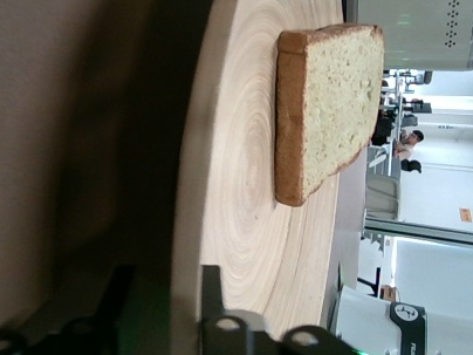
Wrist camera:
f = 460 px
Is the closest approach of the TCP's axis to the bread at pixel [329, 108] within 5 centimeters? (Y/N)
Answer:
N
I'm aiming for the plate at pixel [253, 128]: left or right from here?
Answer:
right
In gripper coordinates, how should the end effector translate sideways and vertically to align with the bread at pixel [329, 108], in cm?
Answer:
9.4 to the right and 5.8 up
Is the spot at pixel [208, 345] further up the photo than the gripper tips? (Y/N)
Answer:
N
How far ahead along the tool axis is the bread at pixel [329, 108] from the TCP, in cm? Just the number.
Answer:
13.2
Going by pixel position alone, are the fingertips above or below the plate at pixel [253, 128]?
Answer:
below
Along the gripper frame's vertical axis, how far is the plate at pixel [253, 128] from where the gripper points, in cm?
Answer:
5.1 up
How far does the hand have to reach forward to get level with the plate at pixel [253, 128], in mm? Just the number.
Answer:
77
